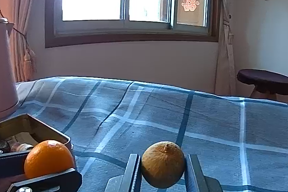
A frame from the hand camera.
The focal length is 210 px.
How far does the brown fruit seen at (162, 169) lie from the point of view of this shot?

~0.105 m

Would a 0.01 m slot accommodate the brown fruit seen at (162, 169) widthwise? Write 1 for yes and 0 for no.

0

